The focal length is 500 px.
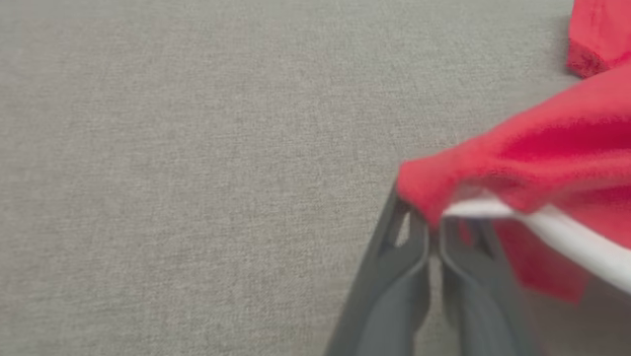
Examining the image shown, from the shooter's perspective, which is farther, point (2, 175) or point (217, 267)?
point (2, 175)

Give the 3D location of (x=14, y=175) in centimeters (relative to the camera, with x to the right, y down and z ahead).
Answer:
(-11.4, -0.1, 22.5)

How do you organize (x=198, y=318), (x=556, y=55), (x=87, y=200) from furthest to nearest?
(x=556, y=55) > (x=87, y=200) > (x=198, y=318)

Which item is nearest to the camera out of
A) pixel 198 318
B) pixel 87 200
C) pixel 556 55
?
pixel 198 318

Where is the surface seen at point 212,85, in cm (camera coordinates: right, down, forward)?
(-4.8, -4.5, 26.0)

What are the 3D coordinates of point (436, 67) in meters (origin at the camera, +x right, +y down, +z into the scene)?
(0.065, -0.060, 0.263)

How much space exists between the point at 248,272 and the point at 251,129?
0.073 meters

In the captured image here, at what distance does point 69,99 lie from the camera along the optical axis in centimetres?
25.9

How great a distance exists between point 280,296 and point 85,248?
0.071 metres

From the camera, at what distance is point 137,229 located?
0.203m

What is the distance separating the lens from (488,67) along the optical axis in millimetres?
261

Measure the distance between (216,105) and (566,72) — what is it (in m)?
0.185

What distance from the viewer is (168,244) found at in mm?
197

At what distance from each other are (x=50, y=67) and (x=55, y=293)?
0.140 metres

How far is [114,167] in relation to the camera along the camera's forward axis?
0.225m

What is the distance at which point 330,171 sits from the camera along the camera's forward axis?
21.4 cm

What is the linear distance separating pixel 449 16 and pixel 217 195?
0.624 feet

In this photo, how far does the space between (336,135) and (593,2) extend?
19.2cm

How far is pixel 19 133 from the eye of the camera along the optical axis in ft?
0.800

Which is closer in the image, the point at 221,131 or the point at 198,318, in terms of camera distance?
the point at 198,318

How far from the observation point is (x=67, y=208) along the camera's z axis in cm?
21.2

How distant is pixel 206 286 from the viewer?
0.184m

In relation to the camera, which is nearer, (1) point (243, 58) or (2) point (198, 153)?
(2) point (198, 153)
